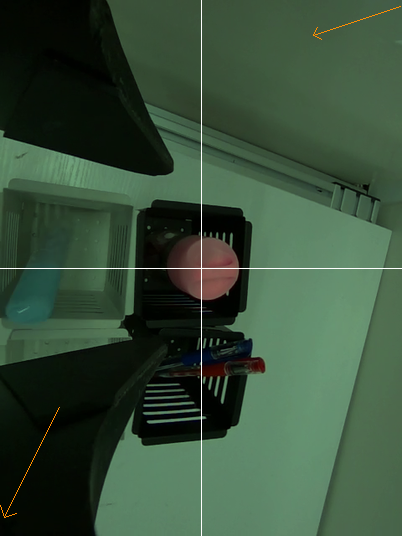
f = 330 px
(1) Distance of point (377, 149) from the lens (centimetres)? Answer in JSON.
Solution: {"value_cm": 35.4}
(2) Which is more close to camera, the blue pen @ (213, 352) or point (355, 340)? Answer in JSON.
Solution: {"value": "blue pen @ (213, 352)"}
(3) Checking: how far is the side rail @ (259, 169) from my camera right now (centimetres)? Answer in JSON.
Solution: {"value_cm": 38.4}
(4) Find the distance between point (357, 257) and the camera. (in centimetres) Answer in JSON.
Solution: {"value_cm": 43.1}
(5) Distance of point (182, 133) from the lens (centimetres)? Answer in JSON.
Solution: {"value_cm": 34.3}
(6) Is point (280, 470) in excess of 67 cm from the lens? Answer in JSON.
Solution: {"value": false}
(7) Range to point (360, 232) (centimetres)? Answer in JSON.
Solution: {"value_cm": 42.9}
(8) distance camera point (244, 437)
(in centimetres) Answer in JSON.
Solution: {"value_cm": 39.4}
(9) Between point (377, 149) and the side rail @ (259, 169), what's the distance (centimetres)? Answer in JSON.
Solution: {"value_cm": 12.8}
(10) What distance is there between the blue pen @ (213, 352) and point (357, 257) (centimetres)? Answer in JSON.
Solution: {"value_cm": 27.4}
